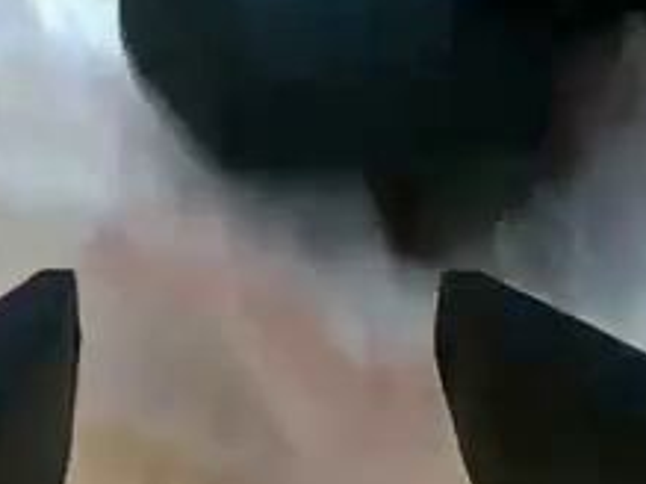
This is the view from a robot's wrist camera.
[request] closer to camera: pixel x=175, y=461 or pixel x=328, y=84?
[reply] Pixel x=328, y=84.
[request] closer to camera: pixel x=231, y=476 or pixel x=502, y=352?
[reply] Pixel x=502, y=352.
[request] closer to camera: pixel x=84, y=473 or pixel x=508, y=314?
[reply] Pixel x=508, y=314.
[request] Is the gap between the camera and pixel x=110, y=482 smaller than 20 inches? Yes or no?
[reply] Yes.
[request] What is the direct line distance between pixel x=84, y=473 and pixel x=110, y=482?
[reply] 0.3 inches.
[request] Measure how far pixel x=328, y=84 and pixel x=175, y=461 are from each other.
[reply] 5.7 inches.
